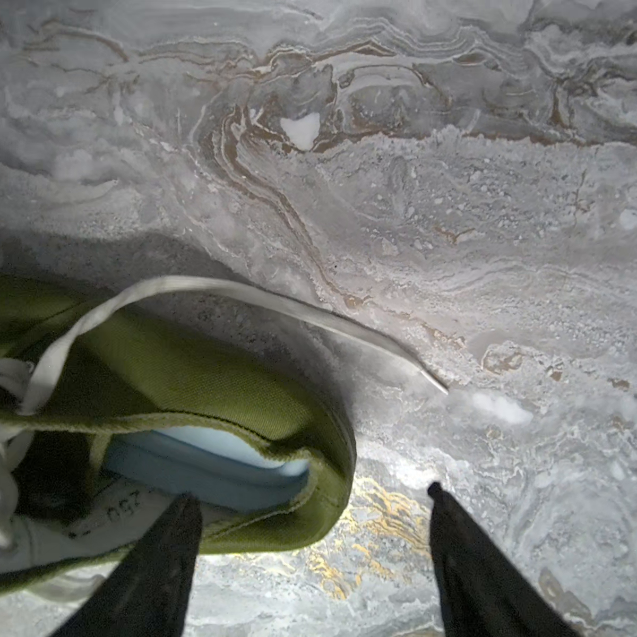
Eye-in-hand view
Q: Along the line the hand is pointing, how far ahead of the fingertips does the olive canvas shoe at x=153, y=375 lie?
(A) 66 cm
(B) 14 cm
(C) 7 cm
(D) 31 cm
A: C
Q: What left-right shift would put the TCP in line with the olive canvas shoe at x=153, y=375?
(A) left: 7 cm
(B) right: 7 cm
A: A
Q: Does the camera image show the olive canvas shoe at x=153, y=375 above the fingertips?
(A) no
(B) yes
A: B
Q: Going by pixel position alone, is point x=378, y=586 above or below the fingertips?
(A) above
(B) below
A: B
